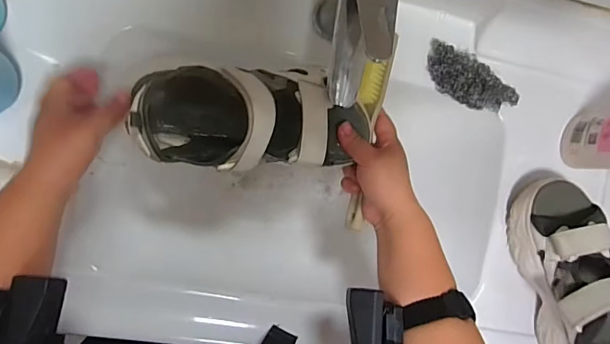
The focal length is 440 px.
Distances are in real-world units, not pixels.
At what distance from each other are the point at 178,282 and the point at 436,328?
0.322 metres

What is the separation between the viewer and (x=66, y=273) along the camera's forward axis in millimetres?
478

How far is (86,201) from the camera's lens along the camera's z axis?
0.498m

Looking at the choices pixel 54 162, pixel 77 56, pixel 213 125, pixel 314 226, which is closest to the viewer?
pixel 54 162

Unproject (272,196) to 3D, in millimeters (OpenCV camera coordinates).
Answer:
(-45, 33, 612)

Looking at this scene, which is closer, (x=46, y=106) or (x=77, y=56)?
(x=46, y=106)

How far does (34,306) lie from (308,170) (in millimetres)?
381

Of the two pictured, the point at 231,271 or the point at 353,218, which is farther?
the point at 231,271

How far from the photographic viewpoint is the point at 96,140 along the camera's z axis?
0.382 m

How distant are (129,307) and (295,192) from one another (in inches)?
9.90

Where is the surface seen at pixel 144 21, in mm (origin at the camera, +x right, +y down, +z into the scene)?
(-178, -166, 490)

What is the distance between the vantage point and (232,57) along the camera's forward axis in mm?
528

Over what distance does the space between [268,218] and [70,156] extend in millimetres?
289

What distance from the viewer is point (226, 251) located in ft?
1.921

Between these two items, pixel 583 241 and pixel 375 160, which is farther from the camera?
pixel 583 241

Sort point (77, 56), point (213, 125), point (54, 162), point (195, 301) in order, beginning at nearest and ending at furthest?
point (54, 162), point (213, 125), point (77, 56), point (195, 301)

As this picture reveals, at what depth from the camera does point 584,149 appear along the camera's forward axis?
53.5 cm

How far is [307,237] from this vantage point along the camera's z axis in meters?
0.610

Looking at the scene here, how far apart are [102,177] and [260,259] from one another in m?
0.222

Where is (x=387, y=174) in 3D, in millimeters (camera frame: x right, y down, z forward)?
(83, 2, 444)

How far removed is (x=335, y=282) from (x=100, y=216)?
0.303m

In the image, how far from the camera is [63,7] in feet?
1.561

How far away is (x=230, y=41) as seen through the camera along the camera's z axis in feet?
1.714
